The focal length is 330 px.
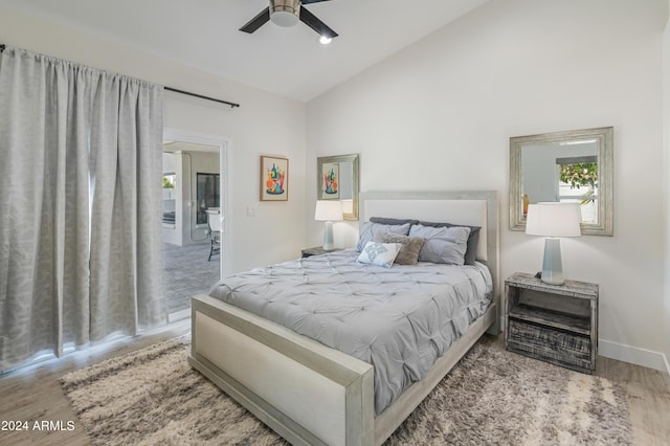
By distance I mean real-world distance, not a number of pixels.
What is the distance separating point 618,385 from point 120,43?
15.5ft

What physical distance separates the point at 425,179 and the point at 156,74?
9.57ft

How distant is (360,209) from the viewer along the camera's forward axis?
167 inches

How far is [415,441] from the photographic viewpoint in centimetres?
174

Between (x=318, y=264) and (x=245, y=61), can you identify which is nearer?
(x=318, y=264)

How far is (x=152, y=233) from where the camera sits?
3084mm

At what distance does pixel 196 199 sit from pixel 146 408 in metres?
2.44

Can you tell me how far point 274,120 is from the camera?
173 inches

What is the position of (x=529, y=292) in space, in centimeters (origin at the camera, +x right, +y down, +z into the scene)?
(179, 64, 306)

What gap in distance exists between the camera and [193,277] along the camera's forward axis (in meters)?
4.37

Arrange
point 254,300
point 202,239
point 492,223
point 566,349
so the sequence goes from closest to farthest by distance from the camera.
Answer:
point 254,300 < point 566,349 < point 492,223 < point 202,239

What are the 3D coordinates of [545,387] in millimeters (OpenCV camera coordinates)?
(1417, 1108, 2232)

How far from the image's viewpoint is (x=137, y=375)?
2.39m

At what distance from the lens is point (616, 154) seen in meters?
2.63

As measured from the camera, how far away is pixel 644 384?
7.49 ft

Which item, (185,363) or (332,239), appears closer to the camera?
(185,363)

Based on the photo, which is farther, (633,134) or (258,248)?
(258,248)

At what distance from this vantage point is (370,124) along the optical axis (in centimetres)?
417

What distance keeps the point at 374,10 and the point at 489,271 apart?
8.80ft

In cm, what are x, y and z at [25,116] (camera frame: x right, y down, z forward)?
(-227, -78, 244)

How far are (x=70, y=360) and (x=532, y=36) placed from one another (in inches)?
188

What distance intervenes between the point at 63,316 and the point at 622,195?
455 centimetres

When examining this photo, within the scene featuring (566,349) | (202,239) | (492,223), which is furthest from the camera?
(202,239)
